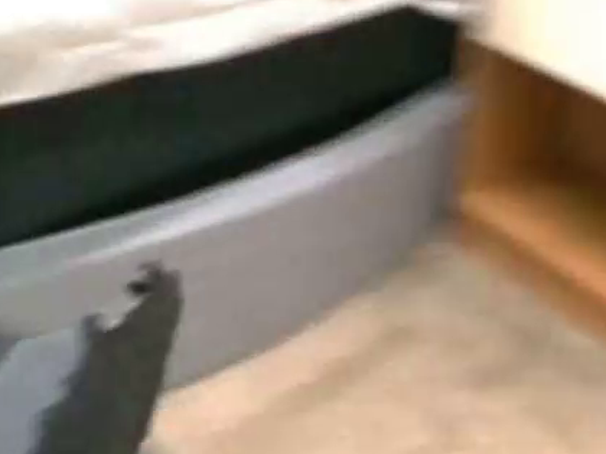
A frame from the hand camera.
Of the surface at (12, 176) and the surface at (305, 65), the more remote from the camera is the surface at (305, 65).
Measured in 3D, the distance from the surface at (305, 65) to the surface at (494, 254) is 39cm.
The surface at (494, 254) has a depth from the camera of 112cm.
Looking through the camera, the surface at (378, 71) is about 108cm away.
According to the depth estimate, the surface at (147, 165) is 87cm from the camera.
